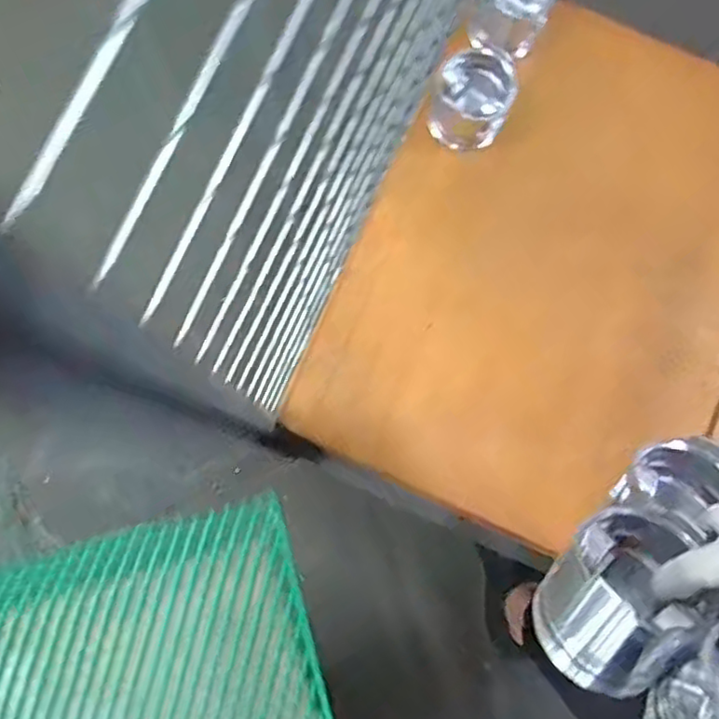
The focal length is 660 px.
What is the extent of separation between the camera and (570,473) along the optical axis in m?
0.797

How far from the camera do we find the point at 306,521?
1.166m

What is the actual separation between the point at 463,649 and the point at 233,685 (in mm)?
762

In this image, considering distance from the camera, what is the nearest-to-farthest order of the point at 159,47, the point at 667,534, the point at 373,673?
1. the point at 667,534
2. the point at 159,47
3. the point at 373,673

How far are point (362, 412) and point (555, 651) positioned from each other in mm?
385

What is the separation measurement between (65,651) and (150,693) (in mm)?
66

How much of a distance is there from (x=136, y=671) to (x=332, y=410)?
0.362m

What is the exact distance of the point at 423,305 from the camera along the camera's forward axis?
767 millimetres

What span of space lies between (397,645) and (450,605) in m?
0.115

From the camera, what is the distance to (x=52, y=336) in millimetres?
792

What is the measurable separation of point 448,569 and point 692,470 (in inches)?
28.02

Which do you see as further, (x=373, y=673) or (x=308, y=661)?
(x=373, y=673)

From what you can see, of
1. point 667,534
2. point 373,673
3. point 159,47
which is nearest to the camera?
point 667,534

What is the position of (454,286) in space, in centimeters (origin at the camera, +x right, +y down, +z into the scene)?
(11.1, -8.6, 77.3)

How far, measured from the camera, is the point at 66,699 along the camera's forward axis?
1.484 ft

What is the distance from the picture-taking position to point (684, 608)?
390mm

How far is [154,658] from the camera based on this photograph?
460mm

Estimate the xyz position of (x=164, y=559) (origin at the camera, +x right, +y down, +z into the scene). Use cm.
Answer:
(-14.0, 14.3, 46.9)

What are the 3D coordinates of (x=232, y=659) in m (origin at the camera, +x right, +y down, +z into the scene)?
(-0.089, 0.210, 0.460)

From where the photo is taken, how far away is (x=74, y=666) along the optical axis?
0.455m

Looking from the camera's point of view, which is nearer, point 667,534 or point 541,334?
point 667,534

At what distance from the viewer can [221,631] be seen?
0.463m
